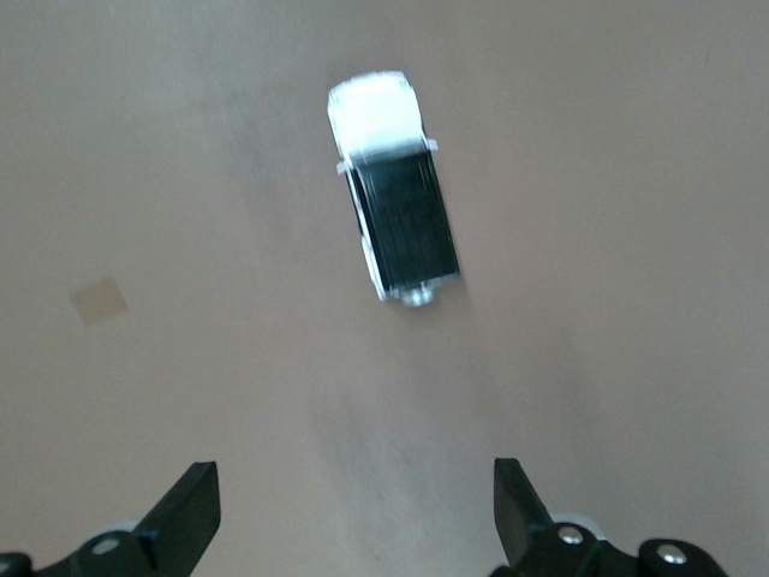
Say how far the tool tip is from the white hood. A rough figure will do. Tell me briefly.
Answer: The separation between the fingertips and the white hood measures 19 cm.
